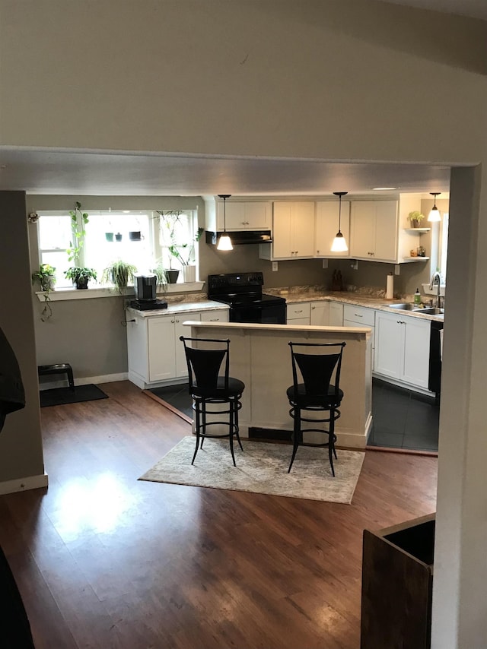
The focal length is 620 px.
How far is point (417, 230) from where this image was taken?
7.29 meters

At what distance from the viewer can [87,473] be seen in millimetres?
4957

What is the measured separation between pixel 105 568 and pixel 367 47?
315 centimetres

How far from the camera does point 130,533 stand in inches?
158

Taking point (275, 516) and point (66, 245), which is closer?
point (275, 516)

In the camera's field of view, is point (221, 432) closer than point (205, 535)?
No

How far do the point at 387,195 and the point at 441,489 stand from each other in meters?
5.53

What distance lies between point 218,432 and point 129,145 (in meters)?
4.46

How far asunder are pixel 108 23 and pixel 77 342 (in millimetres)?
6138

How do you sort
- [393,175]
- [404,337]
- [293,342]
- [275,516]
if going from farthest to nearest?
[404,337] > [293,342] > [275,516] > [393,175]

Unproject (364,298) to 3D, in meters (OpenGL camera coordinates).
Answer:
(1.57, 0.34, -8.05)

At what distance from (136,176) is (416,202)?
5.41 m

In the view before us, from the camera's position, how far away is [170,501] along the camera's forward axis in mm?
4461

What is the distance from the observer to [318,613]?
3.22 metres

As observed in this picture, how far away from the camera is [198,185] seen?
11.2 feet

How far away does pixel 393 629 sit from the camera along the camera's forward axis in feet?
8.57

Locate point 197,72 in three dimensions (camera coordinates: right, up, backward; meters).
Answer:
(-0.11, 0.62, -1.52)

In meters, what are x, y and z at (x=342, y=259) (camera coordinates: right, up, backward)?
(1.38, 0.91, -8.63)

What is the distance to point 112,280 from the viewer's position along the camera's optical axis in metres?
7.26

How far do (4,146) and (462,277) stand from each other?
1.55 m

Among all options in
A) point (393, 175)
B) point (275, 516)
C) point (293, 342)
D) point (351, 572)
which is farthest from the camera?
point (293, 342)

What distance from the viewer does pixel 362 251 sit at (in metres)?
7.83

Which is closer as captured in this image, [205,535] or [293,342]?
[205,535]
